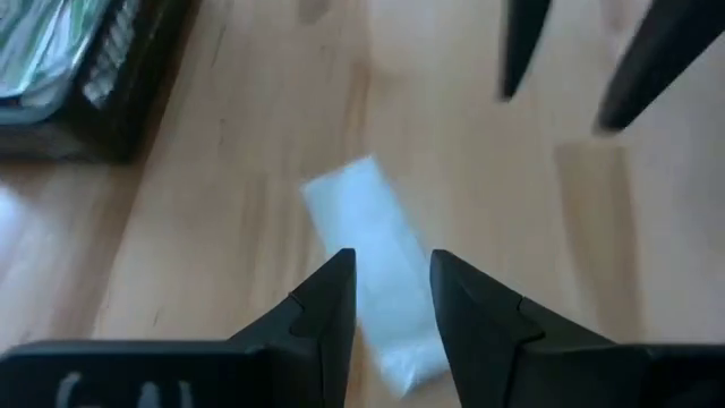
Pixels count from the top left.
(1) Who is nearer to the camera, point (404, 31) or the packet at (374, 272)? Reply in plain English.
Solution: The packet at (374, 272), it seems.
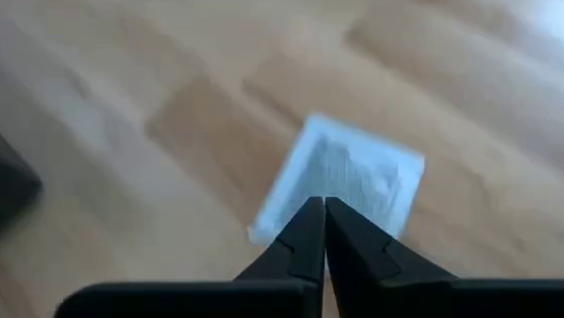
(2) Who is nearer to the camera, the square white packet at (356, 177) or point (248, 62)? Reply in plain English.
Solution: The square white packet at (356, 177), it seems.
